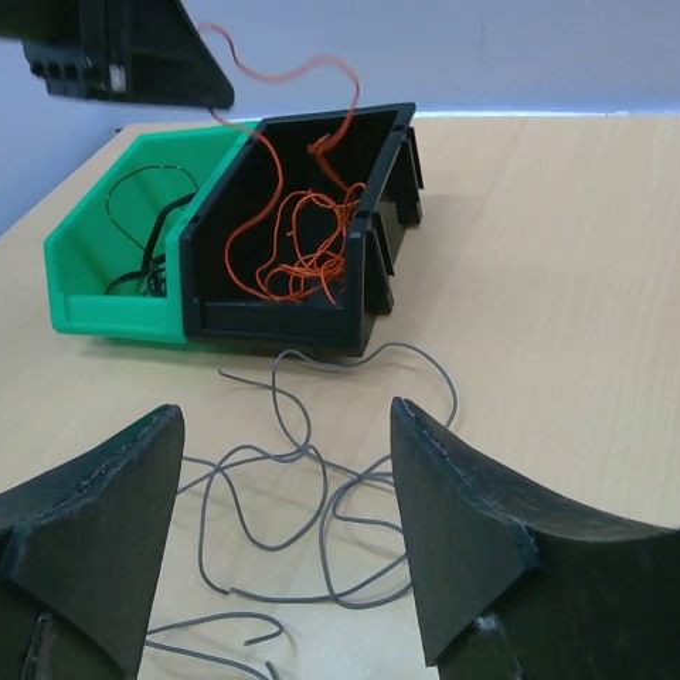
[request] From the camera's own point of view, is the green box @ (x=85, y=251) toward its left or right? Answer in JSON.
[reply] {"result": "left"}
[request] Moving the green box @ (x=85, y=251) which way, right or left, would make it more off-centre in the picture? Answer in JSON.
[reply] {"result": "left"}
[request] Viewed in portrait after a clockwise quarter-turn, does the black bin @ (x=218, y=218) lie toward the top or bottom? Answer in JSON.
[reply] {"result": "top"}
